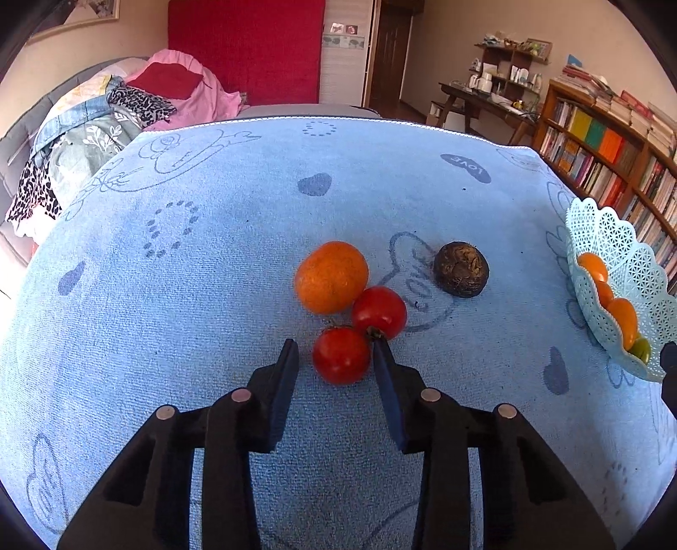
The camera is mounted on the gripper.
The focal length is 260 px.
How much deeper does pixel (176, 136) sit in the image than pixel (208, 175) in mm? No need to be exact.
Roughly 81 millimetres.
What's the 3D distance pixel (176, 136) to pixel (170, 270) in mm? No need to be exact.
Roughly 296 millimetres.
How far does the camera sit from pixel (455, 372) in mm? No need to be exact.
Roughly 127 millimetres.
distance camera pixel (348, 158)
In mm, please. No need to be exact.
Roughly 261 millimetres.
